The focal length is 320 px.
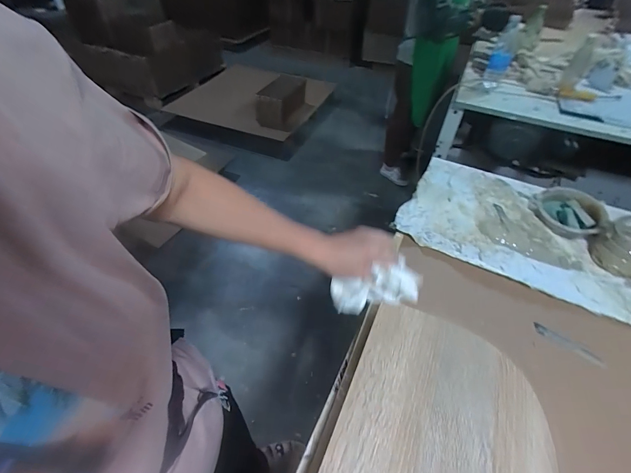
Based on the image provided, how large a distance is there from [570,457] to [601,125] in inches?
40.19

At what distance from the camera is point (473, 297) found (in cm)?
54.1

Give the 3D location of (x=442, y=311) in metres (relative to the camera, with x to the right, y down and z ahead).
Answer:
(0.205, 0.122, 0.514)

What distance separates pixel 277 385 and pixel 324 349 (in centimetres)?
23.7

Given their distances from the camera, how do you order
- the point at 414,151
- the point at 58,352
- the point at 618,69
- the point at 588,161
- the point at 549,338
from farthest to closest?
1. the point at 414,151
2. the point at 588,161
3. the point at 618,69
4. the point at 549,338
5. the point at 58,352

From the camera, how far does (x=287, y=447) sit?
3.611ft

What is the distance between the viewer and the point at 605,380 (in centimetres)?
45.4

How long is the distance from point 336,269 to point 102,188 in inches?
12.06

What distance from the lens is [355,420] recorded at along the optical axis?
0.38 metres

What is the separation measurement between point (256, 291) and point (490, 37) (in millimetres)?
1549

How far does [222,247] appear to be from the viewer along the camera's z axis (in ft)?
5.71

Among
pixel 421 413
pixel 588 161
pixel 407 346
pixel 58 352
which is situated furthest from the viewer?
pixel 588 161

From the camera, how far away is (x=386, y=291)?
47.7cm

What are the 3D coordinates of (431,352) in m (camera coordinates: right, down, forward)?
(0.159, 0.160, 0.437)

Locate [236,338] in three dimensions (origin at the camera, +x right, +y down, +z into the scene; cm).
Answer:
(-36.3, 47.3, 147.0)

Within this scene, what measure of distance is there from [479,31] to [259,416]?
182.2 centimetres

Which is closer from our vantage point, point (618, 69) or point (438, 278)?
point (438, 278)

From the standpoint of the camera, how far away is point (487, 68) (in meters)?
1.12

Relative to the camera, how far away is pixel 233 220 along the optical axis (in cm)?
41.0

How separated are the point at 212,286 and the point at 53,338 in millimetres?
1545

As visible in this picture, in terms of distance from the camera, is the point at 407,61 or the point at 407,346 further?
the point at 407,61

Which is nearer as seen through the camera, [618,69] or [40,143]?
[40,143]

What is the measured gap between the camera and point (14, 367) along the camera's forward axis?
0.16 meters
